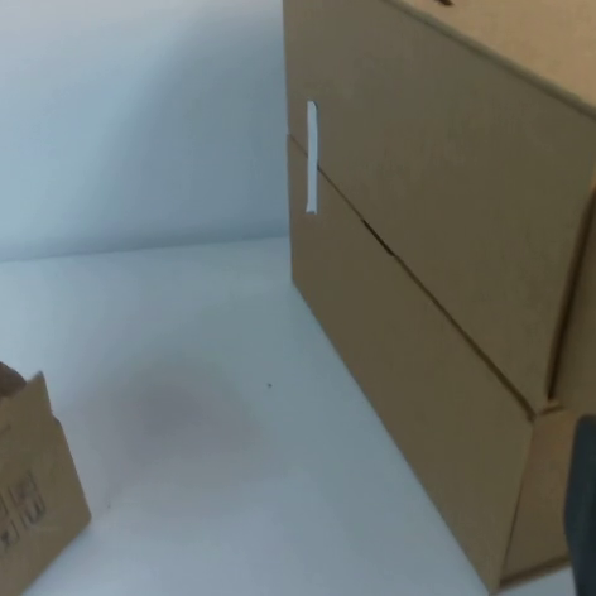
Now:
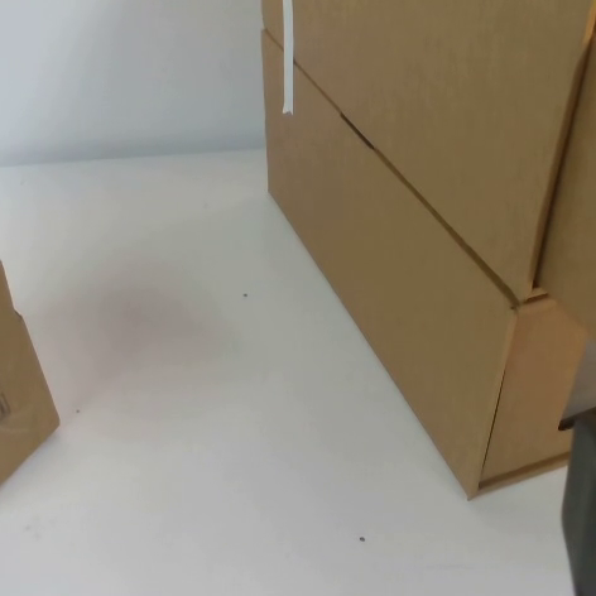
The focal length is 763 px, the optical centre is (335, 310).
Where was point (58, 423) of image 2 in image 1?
[90, 519]
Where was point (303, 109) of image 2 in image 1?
[326, 210]
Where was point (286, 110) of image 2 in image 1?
[309, 209]
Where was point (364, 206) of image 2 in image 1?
[384, 306]
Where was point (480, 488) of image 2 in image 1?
[501, 584]
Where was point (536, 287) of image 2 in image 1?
[551, 399]
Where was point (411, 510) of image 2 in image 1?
out of view
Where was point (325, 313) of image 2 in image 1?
[346, 405]
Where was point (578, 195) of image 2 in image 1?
[589, 321]
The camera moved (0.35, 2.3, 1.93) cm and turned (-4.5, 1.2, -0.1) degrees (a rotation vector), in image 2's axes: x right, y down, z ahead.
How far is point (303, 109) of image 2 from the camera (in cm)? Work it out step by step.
Match in image 1: (326, 210)
Lens distortion: small
With the camera's turn undone = (326, 210) rotated by (4.5, -1.2, 0.1) degrees = (310, 148)
Disparity in y = 148 - 109 = 39 px
Pixels from centre = 148 - 310 = -162 px
Depth = (focal length * move down - pixels from centre * move ahead) / disparity = (763 * 2.3 - (-162) * 1.93) / 39 = (1754.9 - (-312.66)) / 39 = 2067.56 / 39 = 53.0 cm
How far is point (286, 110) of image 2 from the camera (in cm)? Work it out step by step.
Match in image 1: (309, 209)
Lens distortion: small
With the camera's turn undone = (309, 209) rotated by (4.5, -1.2, 0.1) degrees = (293, 147)
Disparity in y = 147 - 110 = 37 px
Pixels from centre = 147 - 310 = -163 px
Depth = (focal length * move down - pixels from centre * move ahead) / disparity = (763 * 2.3 - (-163) * 1.93) / 37 = (1754.9 - (-314.59)) / 37 = 2069.49 / 37 = 55.9 cm
